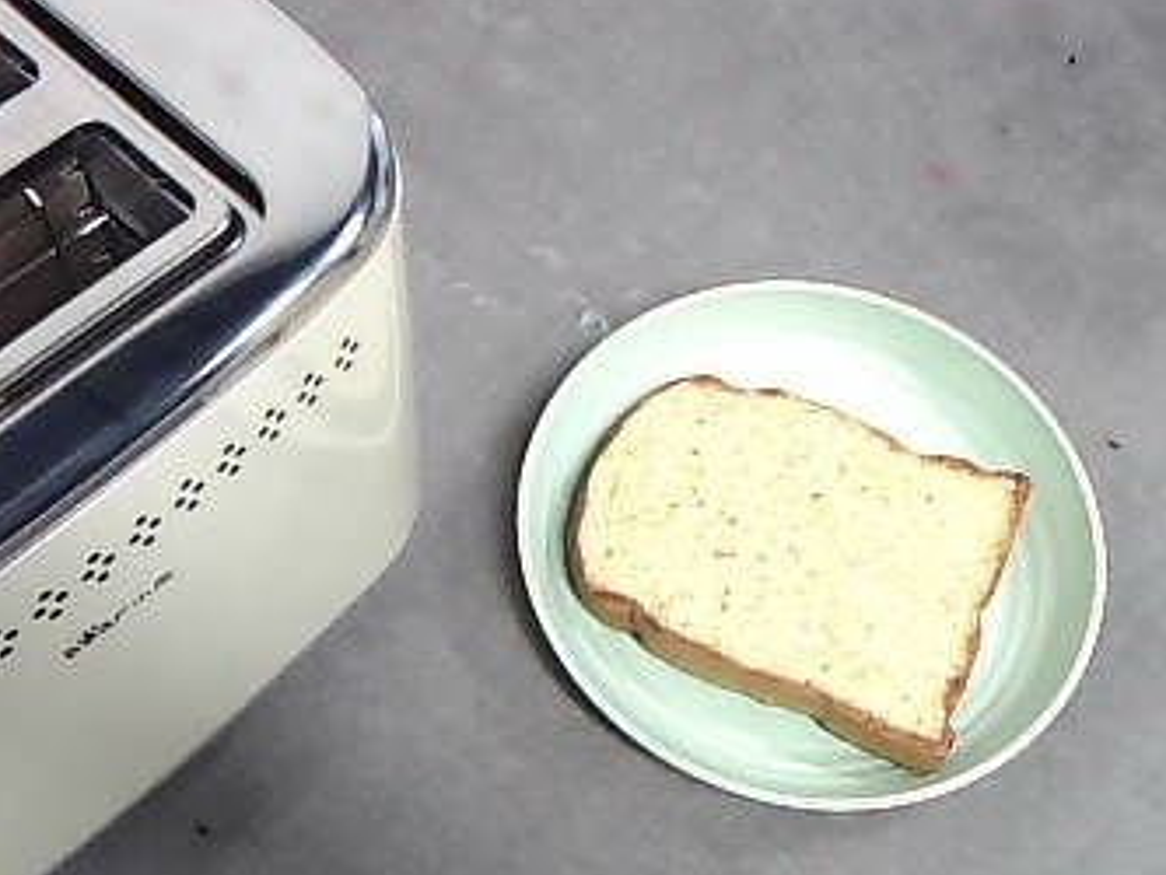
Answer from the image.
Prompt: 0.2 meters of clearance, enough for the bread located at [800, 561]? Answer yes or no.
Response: yes

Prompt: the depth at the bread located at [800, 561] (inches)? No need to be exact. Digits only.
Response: 21

